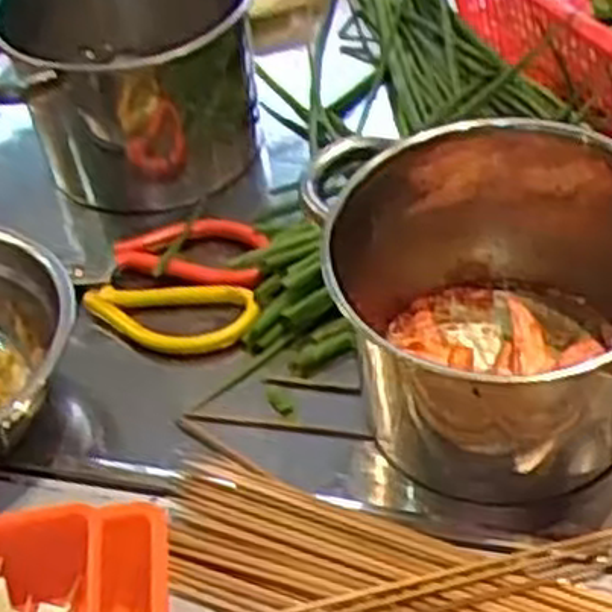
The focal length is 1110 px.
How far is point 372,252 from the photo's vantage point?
65.2cm

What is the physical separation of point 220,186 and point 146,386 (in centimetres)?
19.1

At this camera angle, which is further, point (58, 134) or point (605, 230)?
point (58, 134)

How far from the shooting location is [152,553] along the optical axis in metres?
0.533

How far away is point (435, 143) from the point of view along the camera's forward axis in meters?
0.610

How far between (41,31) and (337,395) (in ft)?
1.224

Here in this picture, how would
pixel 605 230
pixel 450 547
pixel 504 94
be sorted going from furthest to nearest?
pixel 504 94, pixel 605 230, pixel 450 547

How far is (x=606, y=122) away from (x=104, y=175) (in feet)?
1.184

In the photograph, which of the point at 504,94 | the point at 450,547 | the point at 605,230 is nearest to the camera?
the point at 450,547

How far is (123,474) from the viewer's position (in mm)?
633

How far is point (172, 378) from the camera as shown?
699 mm

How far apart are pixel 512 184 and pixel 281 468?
231 mm

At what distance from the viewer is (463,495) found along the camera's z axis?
584 mm

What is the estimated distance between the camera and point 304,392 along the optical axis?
65.3 centimetres

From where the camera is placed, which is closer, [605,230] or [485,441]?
[485,441]

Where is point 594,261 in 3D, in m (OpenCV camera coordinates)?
(0.176, -0.027, 0.673)

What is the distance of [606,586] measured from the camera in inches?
20.93

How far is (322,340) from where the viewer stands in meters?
0.669

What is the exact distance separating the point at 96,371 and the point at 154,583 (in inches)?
8.62

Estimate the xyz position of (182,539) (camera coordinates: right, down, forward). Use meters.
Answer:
(-0.065, 0.123, 0.578)

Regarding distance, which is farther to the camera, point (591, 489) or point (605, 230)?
point (605, 230)

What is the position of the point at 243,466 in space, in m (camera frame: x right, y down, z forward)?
(-0.034, 0.088, 0.607)

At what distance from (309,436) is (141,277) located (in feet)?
0.599
